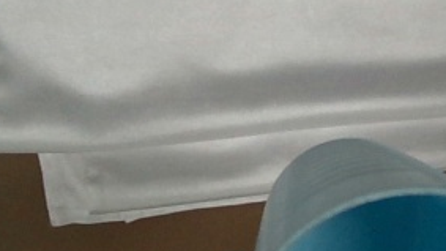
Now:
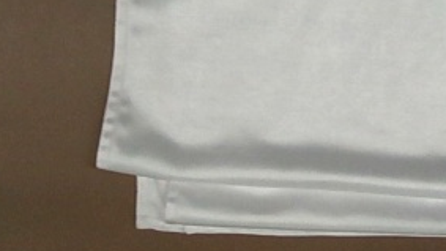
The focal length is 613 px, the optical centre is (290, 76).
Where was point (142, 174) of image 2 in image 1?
[42, 150]
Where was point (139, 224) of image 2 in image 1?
[55, 221]
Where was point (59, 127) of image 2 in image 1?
out of view
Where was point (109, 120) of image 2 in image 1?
out of view
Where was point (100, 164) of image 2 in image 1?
out of view
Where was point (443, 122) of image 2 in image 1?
out of view
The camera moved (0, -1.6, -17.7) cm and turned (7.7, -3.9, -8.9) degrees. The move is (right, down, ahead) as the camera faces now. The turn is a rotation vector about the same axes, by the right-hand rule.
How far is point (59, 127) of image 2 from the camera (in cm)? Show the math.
Same point in image 1: out of view, so can't triangulate
Estimated depth ≈ 54.6 cm
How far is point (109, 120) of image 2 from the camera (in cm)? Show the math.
Same point in image 1: out of view, so can't triangulate
Estimated depth ≈ 53.3 cm
